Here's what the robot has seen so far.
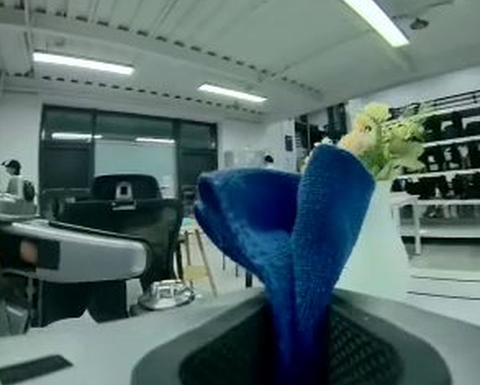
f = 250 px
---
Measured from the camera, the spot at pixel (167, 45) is two hundred eighty centimetres away.
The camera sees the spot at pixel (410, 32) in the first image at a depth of two hundred fourteen centimetres.
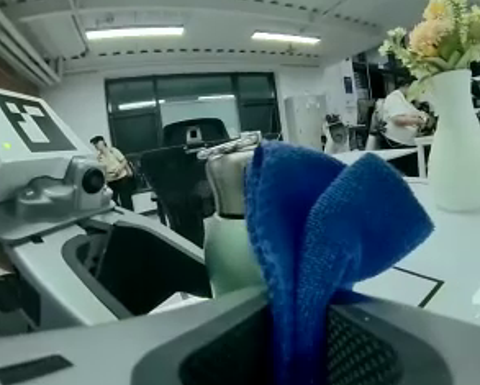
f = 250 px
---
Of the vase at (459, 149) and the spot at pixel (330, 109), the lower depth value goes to the vase at (459, 149).
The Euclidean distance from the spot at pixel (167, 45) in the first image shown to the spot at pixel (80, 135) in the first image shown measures two hundred eighteen centimetres.
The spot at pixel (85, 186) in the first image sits three hundred ninety-four centimetres from the camera.
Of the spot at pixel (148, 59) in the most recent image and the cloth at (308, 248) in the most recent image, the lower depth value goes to the cloth at (308, 248) in the most recent image.
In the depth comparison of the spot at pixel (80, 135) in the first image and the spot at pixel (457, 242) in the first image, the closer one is the spot at pixel (457, 242) in the first image.
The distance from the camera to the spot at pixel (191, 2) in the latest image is two hundred forty-eight centimetres.
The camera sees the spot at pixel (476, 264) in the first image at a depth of one hundred seventy-one centimetres.
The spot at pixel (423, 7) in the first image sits one hundred sixty-seven centimetres from the camera.
